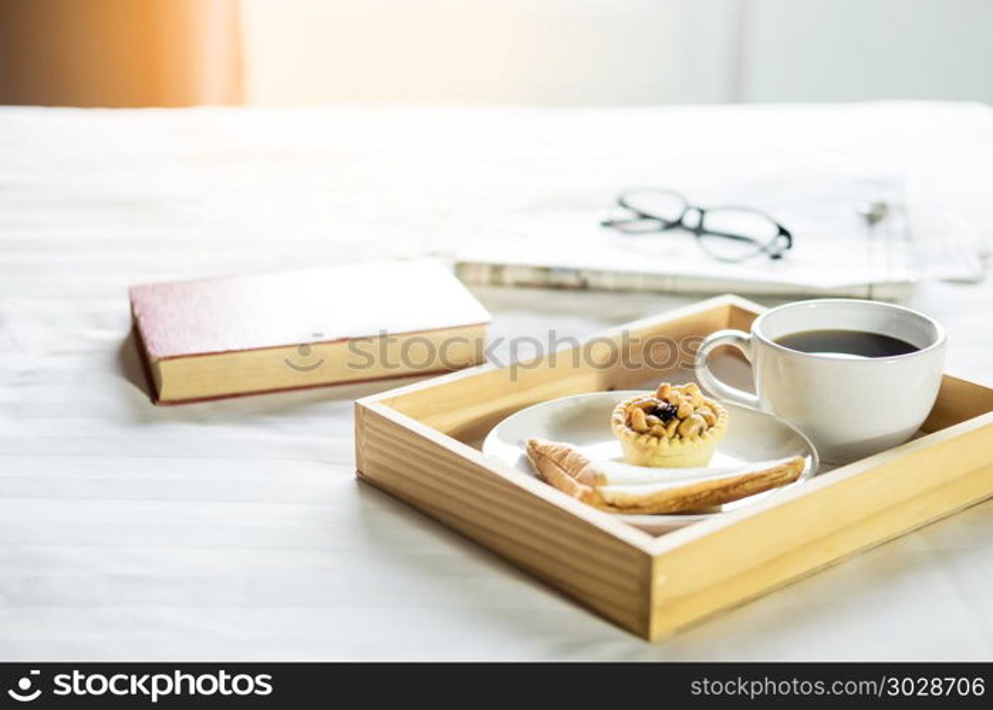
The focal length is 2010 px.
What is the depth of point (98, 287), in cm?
134.1
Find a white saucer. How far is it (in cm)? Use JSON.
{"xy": [603, 445], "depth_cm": 100.5}
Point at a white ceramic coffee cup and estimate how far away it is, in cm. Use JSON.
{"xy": [838, 381], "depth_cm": 96.9}
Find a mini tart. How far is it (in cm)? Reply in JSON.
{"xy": [666, 432], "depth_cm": 95.6}
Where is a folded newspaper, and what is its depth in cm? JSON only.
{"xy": [686, 267], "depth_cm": 132.2}
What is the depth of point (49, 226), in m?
1.487
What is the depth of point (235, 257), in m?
1.414
